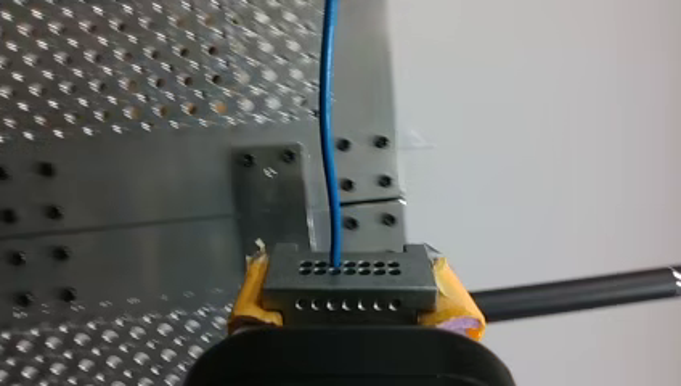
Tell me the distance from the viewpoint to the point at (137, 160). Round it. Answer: ~35 centimetres
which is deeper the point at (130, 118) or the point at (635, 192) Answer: The point at (635, 192)
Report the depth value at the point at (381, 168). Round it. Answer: ~37 centimetres
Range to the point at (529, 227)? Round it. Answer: ~43 centimetres
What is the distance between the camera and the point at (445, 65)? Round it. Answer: ~39 centimetres
